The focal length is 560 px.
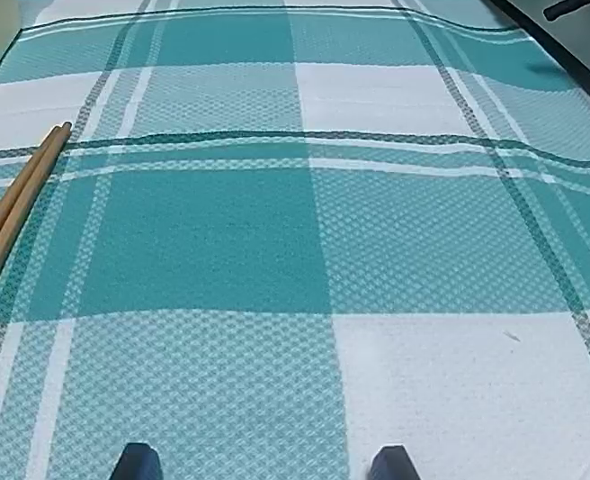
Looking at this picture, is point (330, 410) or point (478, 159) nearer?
point (330, 410)

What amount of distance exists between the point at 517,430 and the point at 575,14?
0.27 m

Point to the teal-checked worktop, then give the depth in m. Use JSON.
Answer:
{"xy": [272, 249], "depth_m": 0.173}

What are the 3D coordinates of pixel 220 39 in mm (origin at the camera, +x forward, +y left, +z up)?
(303, 41, 117)

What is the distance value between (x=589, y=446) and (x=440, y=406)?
0.04 metres

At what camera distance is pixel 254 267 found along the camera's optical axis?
6.51 inches

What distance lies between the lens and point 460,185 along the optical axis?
0.20 metres

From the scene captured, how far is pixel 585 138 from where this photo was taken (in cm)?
24.9

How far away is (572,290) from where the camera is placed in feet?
0.55

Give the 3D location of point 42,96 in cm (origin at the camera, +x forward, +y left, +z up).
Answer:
(25.1, 12.4, 7.5)

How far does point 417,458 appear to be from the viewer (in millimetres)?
121

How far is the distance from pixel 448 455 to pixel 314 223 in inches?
3.47

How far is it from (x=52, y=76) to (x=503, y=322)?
24.8cm

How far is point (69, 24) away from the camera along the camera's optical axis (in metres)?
0.33

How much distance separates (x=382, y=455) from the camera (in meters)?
0.12

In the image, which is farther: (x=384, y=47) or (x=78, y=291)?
(x=384, y=47)

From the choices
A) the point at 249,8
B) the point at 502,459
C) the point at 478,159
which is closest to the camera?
the point at 502,459

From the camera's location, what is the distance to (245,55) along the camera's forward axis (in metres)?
0.28
